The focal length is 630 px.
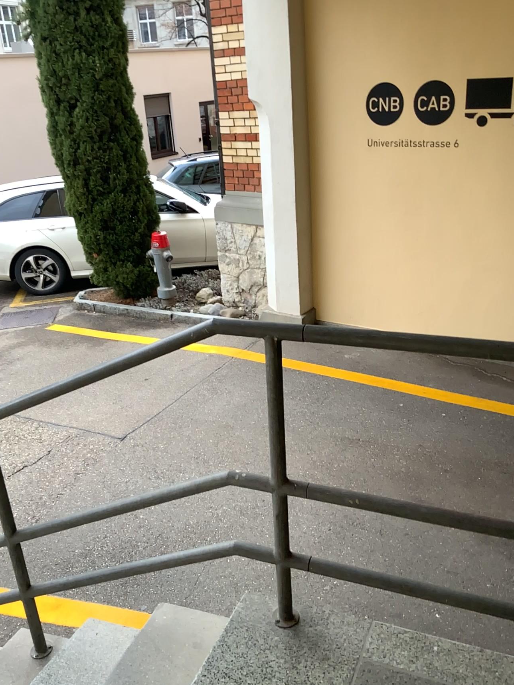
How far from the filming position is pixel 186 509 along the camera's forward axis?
3.80m

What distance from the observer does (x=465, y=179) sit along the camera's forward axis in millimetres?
4921

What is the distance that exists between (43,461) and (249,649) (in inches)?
117

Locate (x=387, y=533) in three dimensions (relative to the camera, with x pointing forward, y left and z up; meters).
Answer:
(3.47, -0.71, -1.04)

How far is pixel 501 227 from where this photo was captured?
4.82 metres

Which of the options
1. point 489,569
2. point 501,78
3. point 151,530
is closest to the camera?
point 489,569

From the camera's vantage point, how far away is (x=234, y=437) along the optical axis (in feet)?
15.0

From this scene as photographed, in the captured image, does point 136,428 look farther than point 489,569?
Yes

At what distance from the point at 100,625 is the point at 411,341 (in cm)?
162

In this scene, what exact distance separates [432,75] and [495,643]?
13.0ft

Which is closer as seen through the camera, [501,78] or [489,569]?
[489,569]

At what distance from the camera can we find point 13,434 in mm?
4787

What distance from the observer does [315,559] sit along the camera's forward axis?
175 cm

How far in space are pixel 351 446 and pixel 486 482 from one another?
3.01ft

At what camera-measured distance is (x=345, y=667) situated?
5.62 feet

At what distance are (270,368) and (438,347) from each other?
42cm

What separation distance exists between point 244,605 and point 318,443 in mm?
2532

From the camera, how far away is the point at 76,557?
11.3ft

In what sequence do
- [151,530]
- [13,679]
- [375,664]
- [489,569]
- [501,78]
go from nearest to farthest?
[375,664] < [13,679] < [489,569] < [151,530] < [501,78]

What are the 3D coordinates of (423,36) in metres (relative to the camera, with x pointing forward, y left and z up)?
(4.76, -1.26, 2.32)

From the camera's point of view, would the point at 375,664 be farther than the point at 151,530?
No

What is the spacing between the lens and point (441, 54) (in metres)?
4.71

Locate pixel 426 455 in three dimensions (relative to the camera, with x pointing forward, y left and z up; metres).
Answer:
(4.17, -1.11, -0.74)
